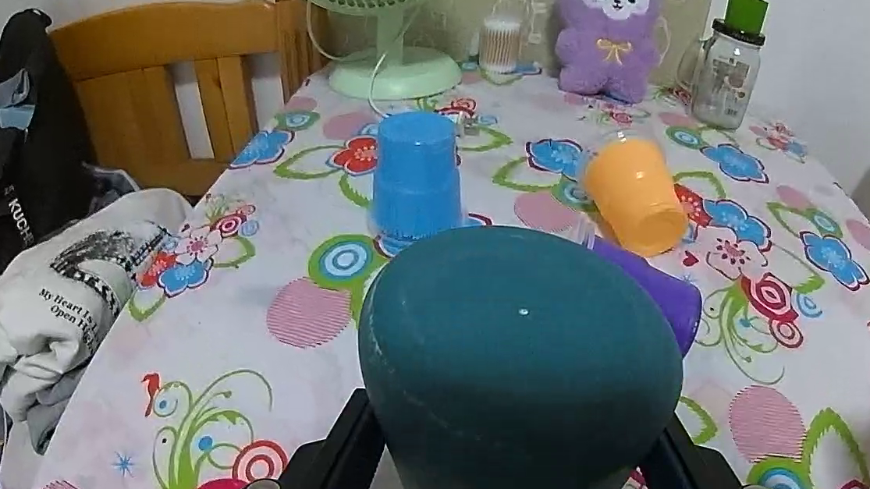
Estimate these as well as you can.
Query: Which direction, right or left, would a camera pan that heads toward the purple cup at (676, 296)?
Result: right
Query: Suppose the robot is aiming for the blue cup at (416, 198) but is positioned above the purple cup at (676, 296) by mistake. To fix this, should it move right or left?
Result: left
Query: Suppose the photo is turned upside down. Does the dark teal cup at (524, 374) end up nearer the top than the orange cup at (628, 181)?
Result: yes
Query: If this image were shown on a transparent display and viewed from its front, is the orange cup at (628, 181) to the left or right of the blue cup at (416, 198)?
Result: right
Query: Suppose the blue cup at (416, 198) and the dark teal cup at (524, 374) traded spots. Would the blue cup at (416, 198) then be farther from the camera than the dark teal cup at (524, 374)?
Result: no
